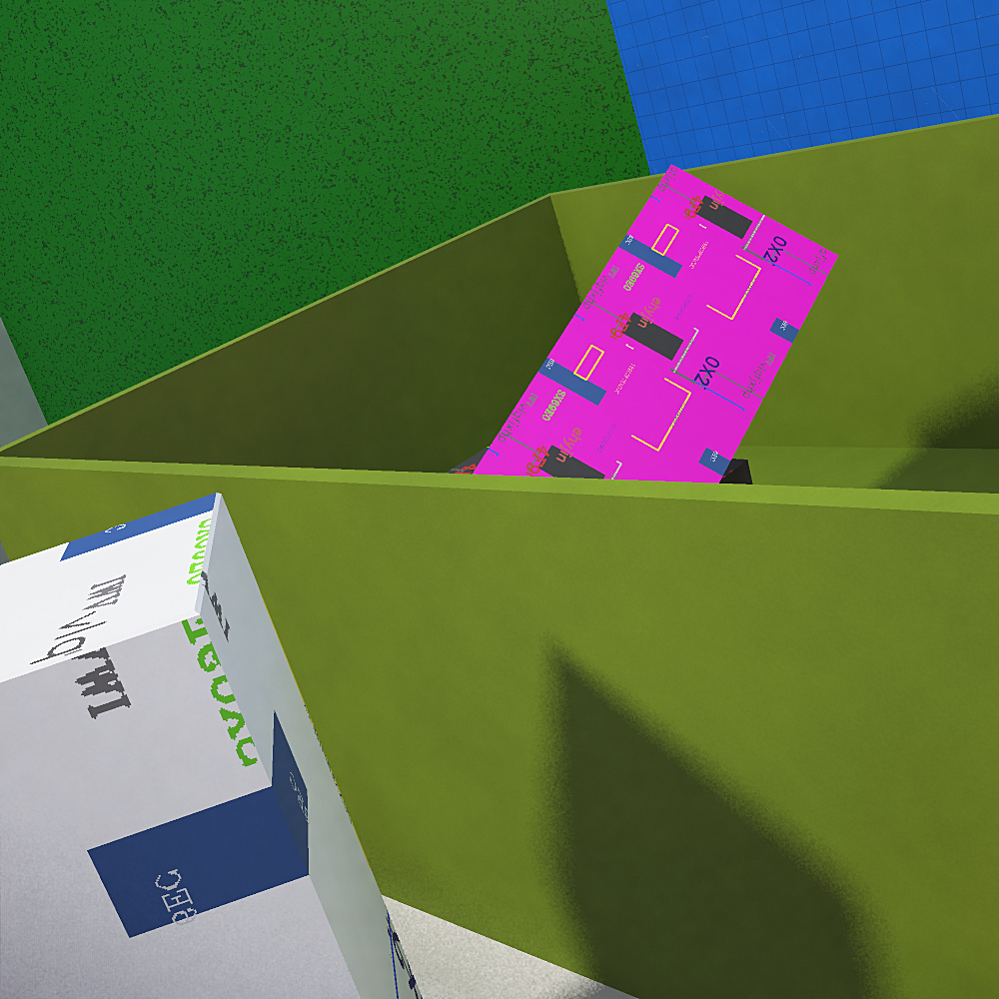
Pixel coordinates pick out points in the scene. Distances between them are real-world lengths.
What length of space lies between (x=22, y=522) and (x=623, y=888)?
12.45 inches

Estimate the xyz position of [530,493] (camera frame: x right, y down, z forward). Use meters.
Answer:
(0.008, -0.002, 0.325)

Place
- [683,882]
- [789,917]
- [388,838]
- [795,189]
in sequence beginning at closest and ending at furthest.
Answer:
1. [789,917]
2. [683,882]
3. [388,838]
4. [795,189]

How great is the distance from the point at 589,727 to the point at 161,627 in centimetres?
15.3

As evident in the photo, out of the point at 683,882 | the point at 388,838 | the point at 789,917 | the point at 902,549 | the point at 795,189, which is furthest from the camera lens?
the point at 795,189

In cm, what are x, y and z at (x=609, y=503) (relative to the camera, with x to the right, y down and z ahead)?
(2.6, 0.1, 30.7)

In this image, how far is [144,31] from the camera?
3831mm

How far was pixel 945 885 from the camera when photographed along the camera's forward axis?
28.9 cm

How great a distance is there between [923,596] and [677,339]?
0.766 feet

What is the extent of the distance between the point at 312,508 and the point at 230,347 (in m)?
0.279

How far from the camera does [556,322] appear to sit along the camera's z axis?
0.815 meters

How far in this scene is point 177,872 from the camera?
24.4cm

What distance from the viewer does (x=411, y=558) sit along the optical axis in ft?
1.224

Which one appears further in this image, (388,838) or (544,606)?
(388,838)

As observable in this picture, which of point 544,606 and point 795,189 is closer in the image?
point 544,606

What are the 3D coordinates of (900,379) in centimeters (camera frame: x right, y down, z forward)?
(21.3, -6.4, 69.9)

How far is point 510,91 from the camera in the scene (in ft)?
11.999

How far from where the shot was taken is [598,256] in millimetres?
802

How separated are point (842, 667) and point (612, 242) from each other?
0.543 m

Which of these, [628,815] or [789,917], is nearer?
[789,917]

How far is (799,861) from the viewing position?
0.319 metres

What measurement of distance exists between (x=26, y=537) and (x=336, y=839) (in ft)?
1.056

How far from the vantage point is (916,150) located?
0.636 metres
